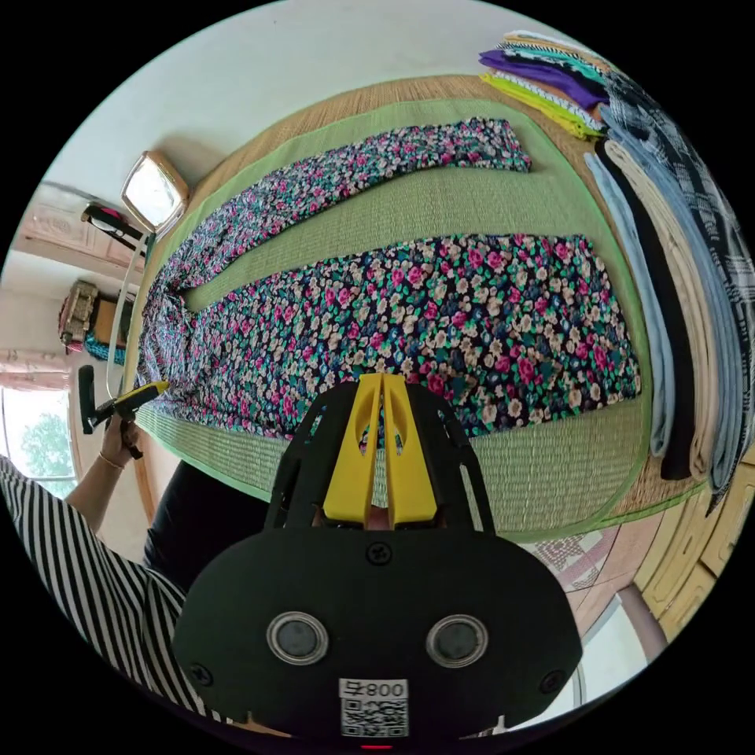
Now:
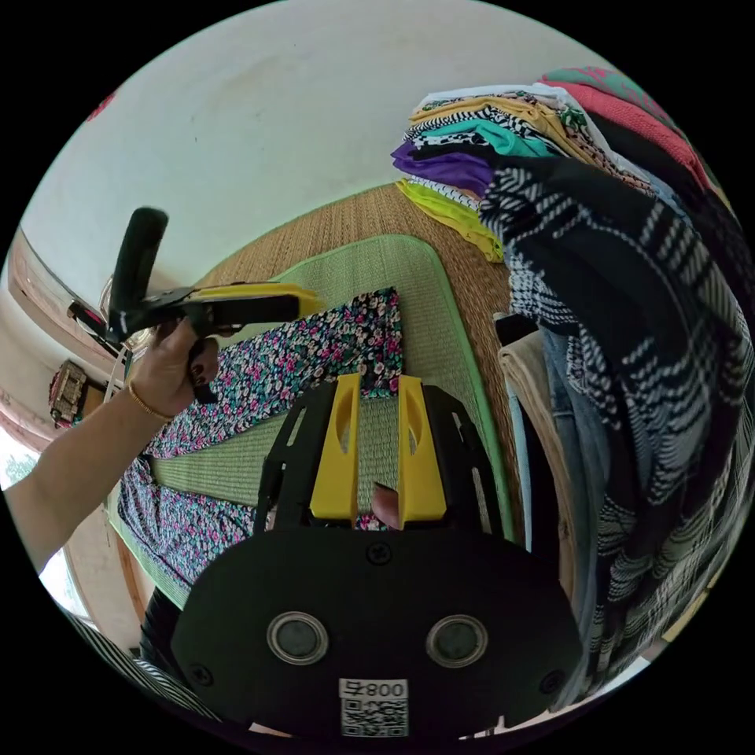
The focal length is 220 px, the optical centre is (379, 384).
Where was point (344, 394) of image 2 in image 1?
moved
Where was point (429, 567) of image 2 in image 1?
on the gripper
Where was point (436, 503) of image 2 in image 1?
on the gripper
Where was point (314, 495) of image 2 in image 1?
on the gripper
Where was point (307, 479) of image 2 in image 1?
on the gripper
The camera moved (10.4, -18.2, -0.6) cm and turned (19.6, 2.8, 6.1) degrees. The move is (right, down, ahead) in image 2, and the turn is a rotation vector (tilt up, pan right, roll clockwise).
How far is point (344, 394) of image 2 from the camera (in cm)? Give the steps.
Match in image 1: it moved, so can't triangulate
Estimated depth ≈ 9.8 cm
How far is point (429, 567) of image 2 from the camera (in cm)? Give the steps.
Match in image 1: it moves with the camera, so can't triangulate
Estimated depth ≈ 4.1 cm
